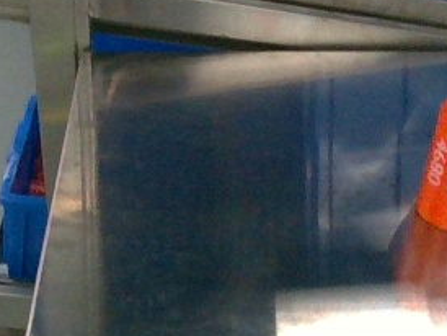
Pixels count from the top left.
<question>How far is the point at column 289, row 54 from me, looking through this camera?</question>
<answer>74.2cm</answer>
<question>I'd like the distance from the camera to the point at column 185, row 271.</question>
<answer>41.9cm</answer>
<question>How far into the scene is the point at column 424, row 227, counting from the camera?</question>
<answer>47.4cm</answer>
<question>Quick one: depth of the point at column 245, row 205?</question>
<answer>48.6cm</answer>
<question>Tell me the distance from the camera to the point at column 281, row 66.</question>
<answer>71.5cm</answer>
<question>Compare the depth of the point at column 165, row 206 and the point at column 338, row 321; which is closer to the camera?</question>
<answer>The point at column 338, row 321</answer>
